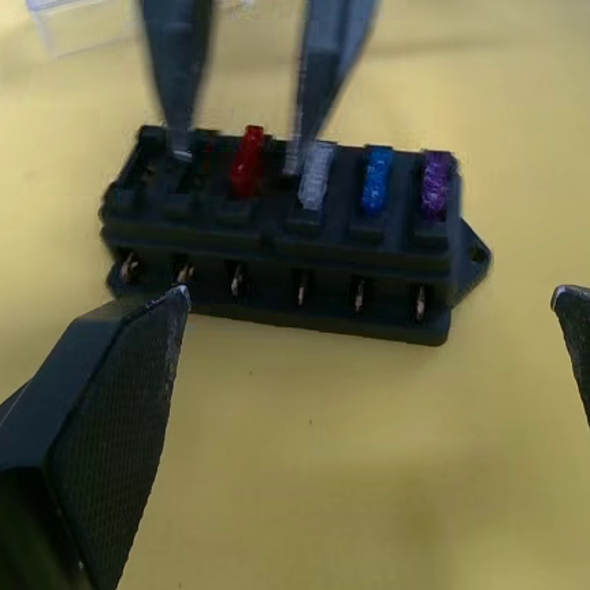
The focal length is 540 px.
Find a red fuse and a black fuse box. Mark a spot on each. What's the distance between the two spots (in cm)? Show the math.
Red fuse: pixel (247, 162), depth ≈ 14.7 cm
Black fuse box: pixel (262, 260), depth ≈ 14.4 cm
Difference across the image ≈ 2.7 cm
Depth difference = 14.7 - 14.4 = 0.3 cm
Distance = sqrt(difference across the image^2 + depth difference^2) = sqrt(2.7^2 + 0.3^2) = 2.7 cm
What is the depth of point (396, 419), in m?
0.140
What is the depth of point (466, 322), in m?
0.158
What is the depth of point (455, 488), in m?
0.124
